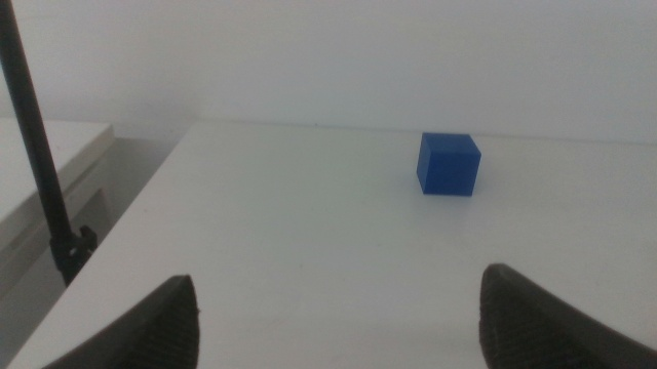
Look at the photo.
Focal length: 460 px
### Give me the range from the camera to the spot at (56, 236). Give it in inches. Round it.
Roughly 19 inches from the viewpoint.

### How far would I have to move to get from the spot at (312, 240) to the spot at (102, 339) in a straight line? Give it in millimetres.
Close to 333 millimetres.

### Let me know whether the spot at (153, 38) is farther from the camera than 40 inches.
No

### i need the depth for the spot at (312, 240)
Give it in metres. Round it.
0.42 metres.

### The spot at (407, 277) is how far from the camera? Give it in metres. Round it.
Somewhere near 0.38 metres.

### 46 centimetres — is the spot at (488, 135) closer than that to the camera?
No

